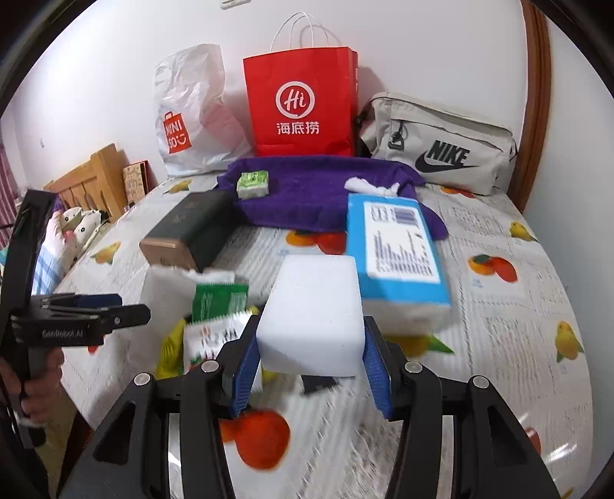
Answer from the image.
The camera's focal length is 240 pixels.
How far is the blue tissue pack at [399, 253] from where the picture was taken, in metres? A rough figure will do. ~0.20 metres
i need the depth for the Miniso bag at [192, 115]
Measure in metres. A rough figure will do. ~0.38 metres
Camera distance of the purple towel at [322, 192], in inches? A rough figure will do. ~15 inches
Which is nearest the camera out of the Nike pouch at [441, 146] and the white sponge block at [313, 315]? the white sponge block
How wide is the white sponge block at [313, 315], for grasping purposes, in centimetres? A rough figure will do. ~5 centimetres
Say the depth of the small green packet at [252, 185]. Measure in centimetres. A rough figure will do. ~39 centimetres
